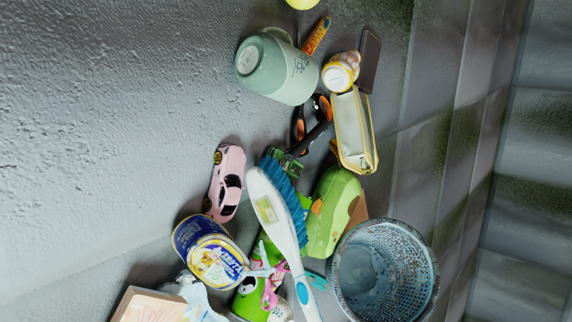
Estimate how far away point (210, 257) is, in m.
0.575
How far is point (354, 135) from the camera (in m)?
0.809
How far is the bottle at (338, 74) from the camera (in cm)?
78.5
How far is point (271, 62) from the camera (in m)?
0.565
